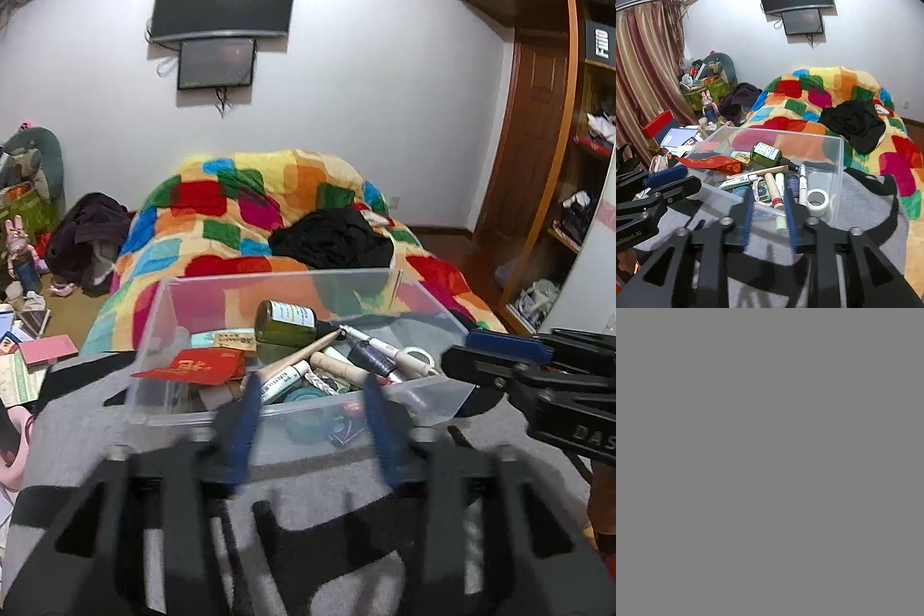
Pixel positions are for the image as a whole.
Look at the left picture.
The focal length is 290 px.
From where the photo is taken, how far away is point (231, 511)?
15.4cm

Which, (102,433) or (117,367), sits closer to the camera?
(102,433)

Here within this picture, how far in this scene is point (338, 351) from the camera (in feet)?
0.898

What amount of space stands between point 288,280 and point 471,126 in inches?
90.89

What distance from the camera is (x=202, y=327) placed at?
0.931 ft

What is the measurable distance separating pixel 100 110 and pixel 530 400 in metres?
1.889

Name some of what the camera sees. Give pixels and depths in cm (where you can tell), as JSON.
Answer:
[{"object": "clear plastic bin", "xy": [158, 323]}, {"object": "green bottle", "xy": [286, 323], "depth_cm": 26.3}, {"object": "red envelope", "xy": [193, 367]}, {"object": "white-green tube", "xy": [283, 377], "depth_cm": 23.0}, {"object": "wooden shelf", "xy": [569, 166]}, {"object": "patchwork quilt", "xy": [266, 204], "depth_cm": 80.0}]

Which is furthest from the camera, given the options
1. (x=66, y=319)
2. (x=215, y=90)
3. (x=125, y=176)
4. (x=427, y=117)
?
(x=427, y=117)

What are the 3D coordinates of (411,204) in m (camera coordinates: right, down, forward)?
(0.784, -0.790, 2.025)

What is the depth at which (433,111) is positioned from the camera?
1.529 meters

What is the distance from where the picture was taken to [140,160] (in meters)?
1.287

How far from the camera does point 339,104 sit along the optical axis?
140.7 centimetres

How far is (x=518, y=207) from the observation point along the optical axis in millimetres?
1666

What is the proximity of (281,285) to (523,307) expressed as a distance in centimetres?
155.1

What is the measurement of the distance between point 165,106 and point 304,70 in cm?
78.7

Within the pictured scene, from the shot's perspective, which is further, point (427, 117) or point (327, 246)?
point (427, 117)

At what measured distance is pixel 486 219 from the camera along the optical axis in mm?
2038

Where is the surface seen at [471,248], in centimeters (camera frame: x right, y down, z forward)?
(136.9, -50.6, 213.4)
